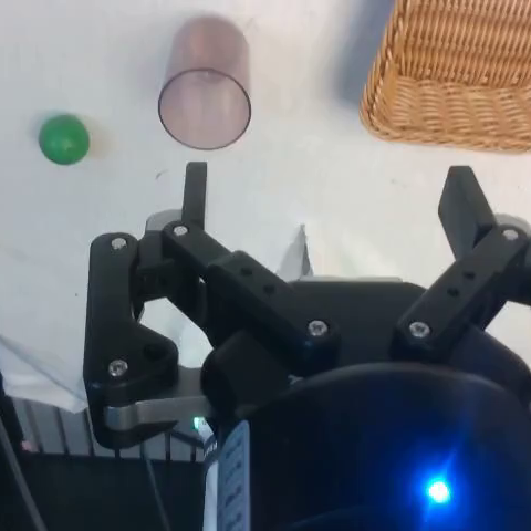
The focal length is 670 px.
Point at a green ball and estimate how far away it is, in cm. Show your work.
Pixel: (64, 138)
Edge pixels: (38, 138), (89, 138)
Size in the image = 89 − 38 = 51 px
Physical size ≈ 4.4 cm
Depth = focal length × physical size ÷ size in the image = 670 × 4.4 ÷ 51 = 57.8 cm
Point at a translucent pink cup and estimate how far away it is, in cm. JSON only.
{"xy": [204, 83], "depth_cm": 47.9}
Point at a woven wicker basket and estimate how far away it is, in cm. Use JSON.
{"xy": [478, 69], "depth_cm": 55.4}
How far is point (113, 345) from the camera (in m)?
0.146
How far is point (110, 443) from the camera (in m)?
0.148
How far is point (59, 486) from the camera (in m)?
1.050
